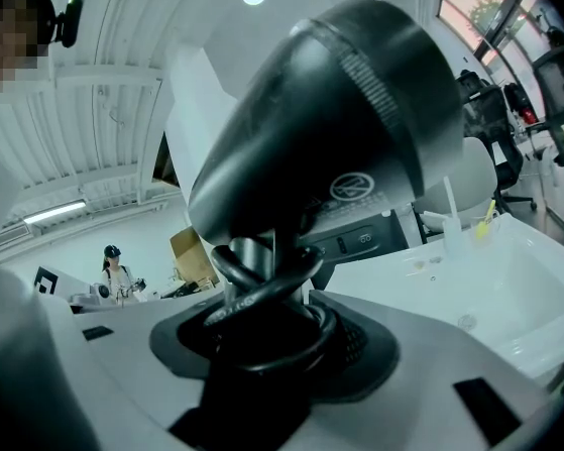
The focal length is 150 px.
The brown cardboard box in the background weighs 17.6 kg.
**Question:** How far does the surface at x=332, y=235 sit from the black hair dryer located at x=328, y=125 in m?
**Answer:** about 0.75 metres

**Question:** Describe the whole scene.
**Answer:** A black hair dryer with its cord wrapped around the handle fills the middle of the view, above a pale surface. A white basin is on the right with office chairs behind it. In the background on the left, someone in a dark cap stands under a white ceiling.

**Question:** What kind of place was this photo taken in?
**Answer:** A large indoor workspace

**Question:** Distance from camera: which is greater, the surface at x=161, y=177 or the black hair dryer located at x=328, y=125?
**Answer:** the surface at x=161, y=177

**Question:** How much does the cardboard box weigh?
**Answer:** 17.6 kg

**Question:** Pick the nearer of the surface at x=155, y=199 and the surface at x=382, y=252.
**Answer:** the surface at x=382, y=252

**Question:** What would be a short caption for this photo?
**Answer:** Black hair dryer beside a white basin

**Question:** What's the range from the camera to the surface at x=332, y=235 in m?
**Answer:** about 0.75 metres

